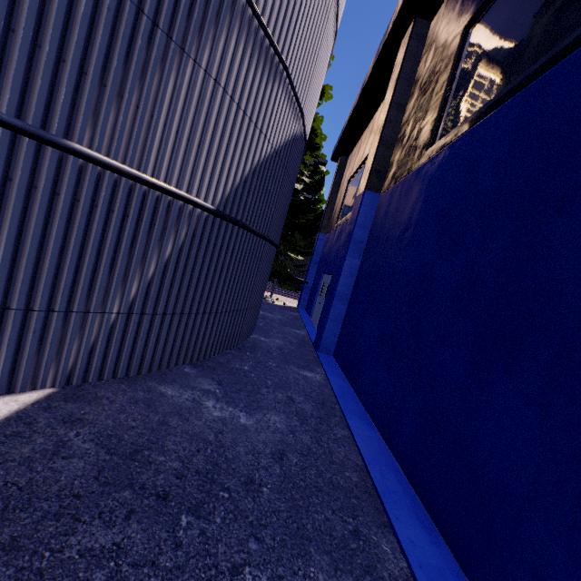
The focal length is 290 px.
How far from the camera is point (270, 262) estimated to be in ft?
27.4

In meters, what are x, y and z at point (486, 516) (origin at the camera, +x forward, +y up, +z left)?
(2.47, -1.92, -1.66)

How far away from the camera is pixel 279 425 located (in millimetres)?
4176

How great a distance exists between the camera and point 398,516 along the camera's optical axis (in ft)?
9.83

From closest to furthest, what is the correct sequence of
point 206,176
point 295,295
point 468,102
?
point 206,176 → point 468,102 → point 295,295

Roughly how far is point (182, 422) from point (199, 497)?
3.77 feet

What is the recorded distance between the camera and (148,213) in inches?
156

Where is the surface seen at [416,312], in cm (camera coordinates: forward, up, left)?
(458, -35, -198)

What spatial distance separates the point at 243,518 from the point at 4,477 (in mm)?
1929

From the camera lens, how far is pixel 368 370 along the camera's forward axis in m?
5.84

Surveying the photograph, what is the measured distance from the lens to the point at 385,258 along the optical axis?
6.66m

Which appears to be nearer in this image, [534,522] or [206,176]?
[534,522]

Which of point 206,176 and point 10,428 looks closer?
point 10,428

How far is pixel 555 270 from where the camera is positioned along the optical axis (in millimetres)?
2469

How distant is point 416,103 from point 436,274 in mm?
5766

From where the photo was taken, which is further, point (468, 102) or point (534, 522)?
point (468, 102)

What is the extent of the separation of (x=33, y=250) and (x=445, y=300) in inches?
194

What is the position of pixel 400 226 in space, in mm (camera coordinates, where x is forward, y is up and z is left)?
(6254, 1378, -2375)

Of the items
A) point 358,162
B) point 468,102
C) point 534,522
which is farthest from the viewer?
point 358,162

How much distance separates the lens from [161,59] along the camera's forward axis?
3578mm

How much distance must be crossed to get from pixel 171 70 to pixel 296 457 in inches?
201

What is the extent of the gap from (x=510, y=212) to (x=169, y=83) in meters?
4.38

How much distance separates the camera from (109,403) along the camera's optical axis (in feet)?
11.7
